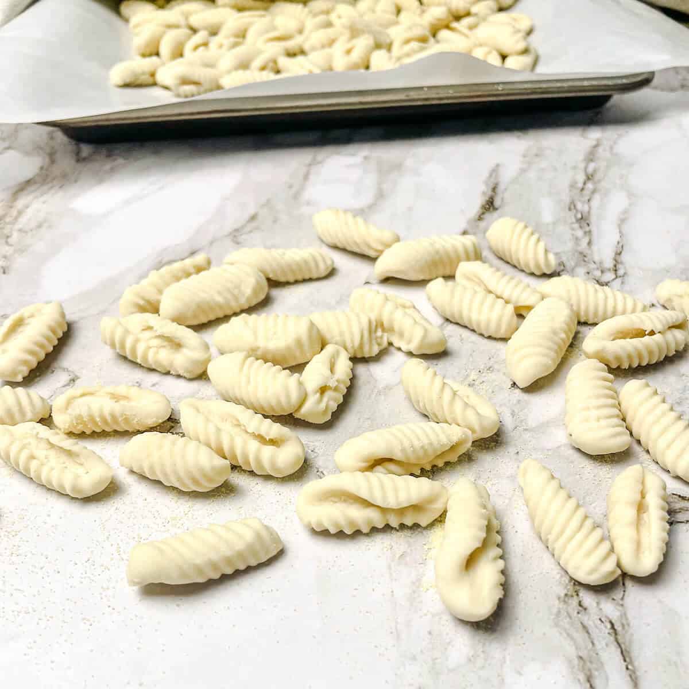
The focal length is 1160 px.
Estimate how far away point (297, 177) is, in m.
0.616
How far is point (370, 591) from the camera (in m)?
0.422
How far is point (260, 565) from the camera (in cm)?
42.9
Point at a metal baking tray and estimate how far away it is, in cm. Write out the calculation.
Position in the image: (350, 109)
Endpoints: (48, 125), (651, 80)
Apparent size = √((651 − 48)² + (125 − 80)²) = 605 px
Real size ≈ 32.0 cm
Distance from the camera = focal length × real size / apparent size = 1160 × 32.0 / 605 = 61.4 cm
